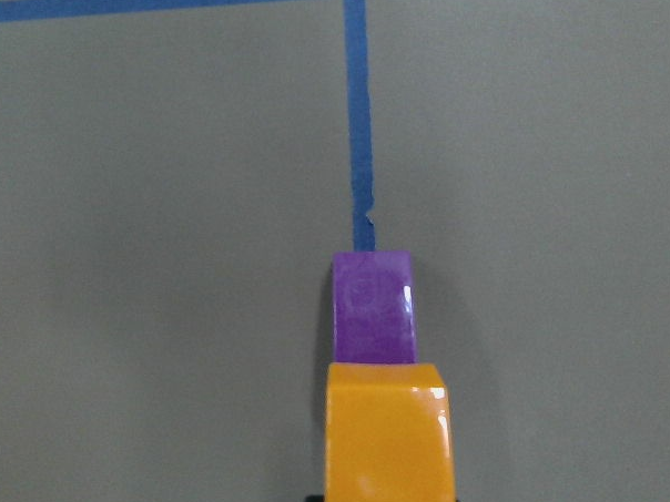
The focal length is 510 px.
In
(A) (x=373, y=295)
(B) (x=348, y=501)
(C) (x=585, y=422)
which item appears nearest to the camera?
(B) (x=348, y=501)

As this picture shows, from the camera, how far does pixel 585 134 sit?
22.2 cm

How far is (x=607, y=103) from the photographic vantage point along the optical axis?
222 millimetres

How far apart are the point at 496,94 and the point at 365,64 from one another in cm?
5.9

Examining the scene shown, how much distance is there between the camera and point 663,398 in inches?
8.57

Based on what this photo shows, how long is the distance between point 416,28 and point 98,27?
0.146 meters

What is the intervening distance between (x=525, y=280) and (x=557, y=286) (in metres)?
0.014

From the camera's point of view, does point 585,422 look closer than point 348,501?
No

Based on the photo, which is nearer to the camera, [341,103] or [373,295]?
[373,295]

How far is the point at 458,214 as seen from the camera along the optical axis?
22.5cm

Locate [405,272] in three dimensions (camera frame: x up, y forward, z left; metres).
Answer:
(-0.008, 0.192, -0.026)

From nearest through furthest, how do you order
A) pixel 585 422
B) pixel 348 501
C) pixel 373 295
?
1. pixel 348 501
2. pixel 373 295
3. pixel 585 422

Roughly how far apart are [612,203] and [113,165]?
22.3 centimetres

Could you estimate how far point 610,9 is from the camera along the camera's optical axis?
0.222 metres

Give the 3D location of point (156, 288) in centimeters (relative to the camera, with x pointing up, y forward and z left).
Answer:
(-1.7, 23.2, 8.0)

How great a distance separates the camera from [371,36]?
9.01 inches

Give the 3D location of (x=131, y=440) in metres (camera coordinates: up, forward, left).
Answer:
(-0.085, 0.231, 0.091)

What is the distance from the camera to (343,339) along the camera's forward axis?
0.184m

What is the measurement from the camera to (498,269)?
0.223 metres

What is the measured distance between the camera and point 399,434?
129 millimetres

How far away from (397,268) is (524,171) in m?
0.079

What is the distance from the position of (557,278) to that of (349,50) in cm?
13.6

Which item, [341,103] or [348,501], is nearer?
[348,501]
